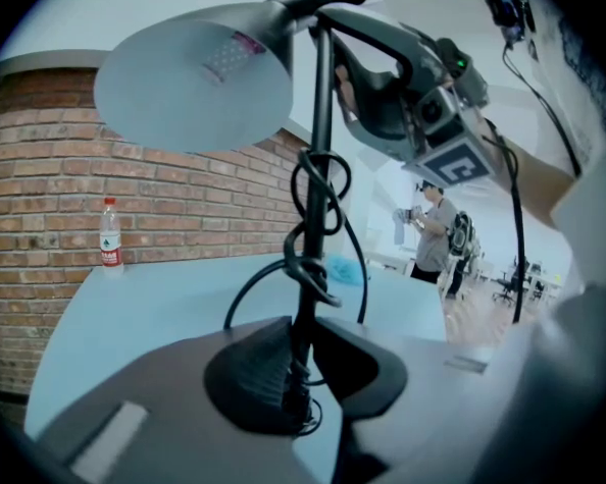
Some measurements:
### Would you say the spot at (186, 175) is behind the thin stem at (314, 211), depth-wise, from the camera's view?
Yes

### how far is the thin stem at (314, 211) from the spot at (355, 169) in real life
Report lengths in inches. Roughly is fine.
approx 44 in

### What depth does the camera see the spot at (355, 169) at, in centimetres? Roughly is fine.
103 cm, roughly.

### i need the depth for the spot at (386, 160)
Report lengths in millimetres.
1147 mm or so.

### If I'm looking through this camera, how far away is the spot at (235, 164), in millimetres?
It's roughly 599 mm from the lens.

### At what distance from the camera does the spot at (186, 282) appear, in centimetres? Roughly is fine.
38 cm, roughly.

